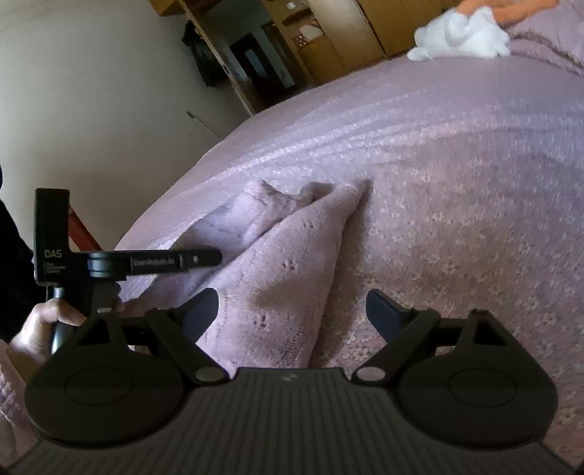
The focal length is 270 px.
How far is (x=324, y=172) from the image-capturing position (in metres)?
0.44

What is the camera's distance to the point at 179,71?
7.779 ft

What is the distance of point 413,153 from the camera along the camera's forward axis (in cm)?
35.2

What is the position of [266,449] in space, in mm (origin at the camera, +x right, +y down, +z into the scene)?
(-4, 38, 35)

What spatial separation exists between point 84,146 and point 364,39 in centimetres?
256.4

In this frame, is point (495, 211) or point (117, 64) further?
point (117, 64)

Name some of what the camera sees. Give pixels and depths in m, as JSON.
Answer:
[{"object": "white wall", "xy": [91, 110], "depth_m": 1.546}]

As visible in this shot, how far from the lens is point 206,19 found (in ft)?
7.93

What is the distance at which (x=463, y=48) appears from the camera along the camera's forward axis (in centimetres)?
61.0

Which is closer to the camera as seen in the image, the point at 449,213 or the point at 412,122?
the point at 449,213

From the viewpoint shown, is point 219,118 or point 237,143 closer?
point 237,143

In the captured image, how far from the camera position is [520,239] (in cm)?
16.8

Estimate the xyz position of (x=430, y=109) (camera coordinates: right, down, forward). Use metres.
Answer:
(0.268, -0.232, 0.442)

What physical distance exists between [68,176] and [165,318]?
2.03 metres

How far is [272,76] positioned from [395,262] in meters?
3.59

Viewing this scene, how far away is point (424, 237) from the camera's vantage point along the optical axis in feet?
0.76

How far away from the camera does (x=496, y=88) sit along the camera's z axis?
0.38 meters

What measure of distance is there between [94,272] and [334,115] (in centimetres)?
67.7
